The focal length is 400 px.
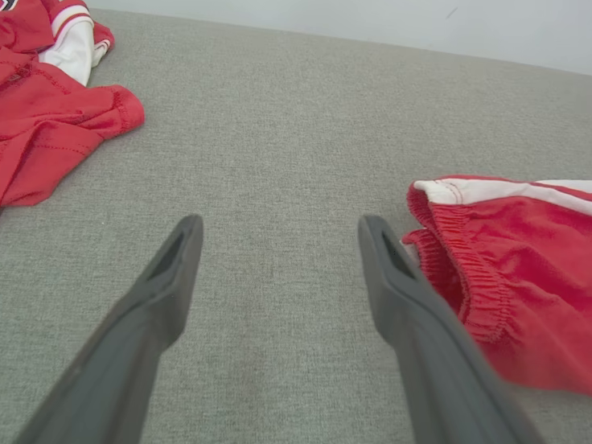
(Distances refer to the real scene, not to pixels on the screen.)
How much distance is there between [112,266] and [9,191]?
74 mm

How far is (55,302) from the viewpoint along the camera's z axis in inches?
7.69

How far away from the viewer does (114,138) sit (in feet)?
0.85

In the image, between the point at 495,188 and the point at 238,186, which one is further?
the point at 238,186

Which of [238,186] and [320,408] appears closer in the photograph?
[320,408]

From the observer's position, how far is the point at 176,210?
235 mm

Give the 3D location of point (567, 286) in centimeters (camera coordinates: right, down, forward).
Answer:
(14.6, 3.5, 22.2)

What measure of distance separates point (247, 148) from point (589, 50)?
2.349 feet

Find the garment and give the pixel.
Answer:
(582,310)

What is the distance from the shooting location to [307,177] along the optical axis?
0.27m

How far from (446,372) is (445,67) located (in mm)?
439

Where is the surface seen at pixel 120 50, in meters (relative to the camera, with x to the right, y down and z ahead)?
(-0.156, -0.153, 0.332)

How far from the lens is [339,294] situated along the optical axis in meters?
0.23

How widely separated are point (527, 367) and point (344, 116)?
0.688 ft

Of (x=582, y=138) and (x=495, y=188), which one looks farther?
(x=582, y=138)

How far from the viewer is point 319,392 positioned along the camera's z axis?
0.660ft

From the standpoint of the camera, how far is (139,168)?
24.8cm

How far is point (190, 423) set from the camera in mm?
183
